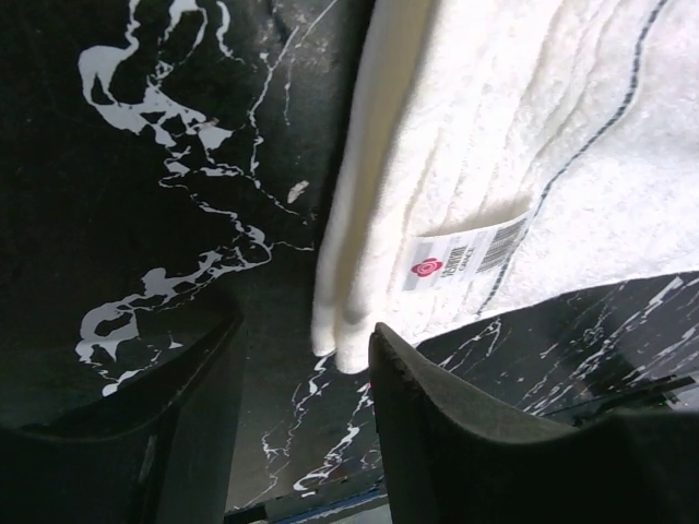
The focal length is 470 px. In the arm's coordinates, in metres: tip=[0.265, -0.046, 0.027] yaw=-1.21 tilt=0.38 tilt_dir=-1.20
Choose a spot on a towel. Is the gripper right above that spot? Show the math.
Towel: pixel (566, 122)
Spot straight below the gripper: (294, 302)
Offset right in the image ≈ 0.086 m
Offset up in the image ≈ 0.048 m
Image right, in the arm's axes = (cos(yaw), sin(yaw)) = (cos(-1.21), sin(-1.21)) = (0.353, -0.936)
Image up, in the arm's axes = (-sin(yaw), cos(yaw)) = (0.936, 0.353)
Move = offset right × image right + offset up × image up = 0.086 × (0.353, -0.936) + 0.048 × (0.936, 0.353) = (0.075, -0.064) m
Target = tip + move = (0.265, -0.046) + (0.075, -0.064) = (0.340, -0.110) m
Length of the move = √(0.075² + (-0.064)²) = 0.099 m
Lined up (within 0.02 m)? 0.099 ≥ 0.02, so no
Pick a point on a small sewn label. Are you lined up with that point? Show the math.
Small sewn label: pixel (453, 257)
Spot straight below the gripper: (294, 302)
Offset right in the image ≈ 0.056 m
Offset up in the image ≈ 0.006 m
Image right, in the arm's axes = (cos(yaw), sin(yaw)) = (cos(-1.21), sin(-1.21)) = (0.353, -0.936)
Image up, in the arm's axes = (-sin(yaw), cos(yaw)) = (0.936, 0.353)
Move = offset right × image right + offset up × image up = 0.056 × (0.353, -0.936) + 0.006 × (0.936, 0.353) = (0.025, -0.050) m
Target = tip + move = (0.265, -0.046) + (0.025, -0.050) = (0.290, -0.096) m
Length of the move = √(0.025² + (-0.050)²) = 0.056 m
Lined up (within 0.02 m)? 0.056 ≥ 0.02, so no
